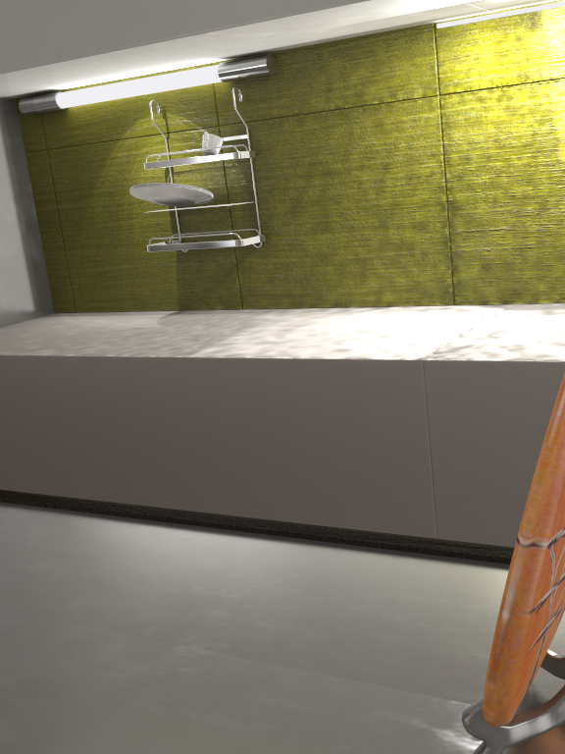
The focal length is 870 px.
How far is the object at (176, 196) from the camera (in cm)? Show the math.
Edge pixels: (129, 188), (212, 199)
Actual size: about 18.5 cm
Size in pixels = sqrt((212 - 129)^2 + (199 - 188)^2) = 84 px
Depth = focal length * actual size / size in pixels = 870 * 18.5 / 84 = 191.6 cm
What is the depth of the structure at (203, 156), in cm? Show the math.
Edge pixels: (233, 88), (233, 248)
Actual size: about 35.4 cm
Size in pixels = 248 - 88 = 160 px
Depth = focal length * actual size / size in pixels = 870 * 35.4 / 160 = 192.5 cm
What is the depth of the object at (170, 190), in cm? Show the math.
Edge pixels: (129, 193), (212, 193)
Actual size: about 18.3 cm
Size in pixels = 212 - 129 = 83 px
Depth = focal length * actual size / size in pixels = 870 * 18.3 / 83 = 191.8 cm
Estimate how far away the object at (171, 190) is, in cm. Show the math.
Edge pixels: (130, 193), (212, 193)
Actual size: about 18.2 cm
Size in pixels = 212 - 130 = 82 px
Depth = focal length * actual size / size in pixels = 870 * 18.2 / 82 = 193.1 cm
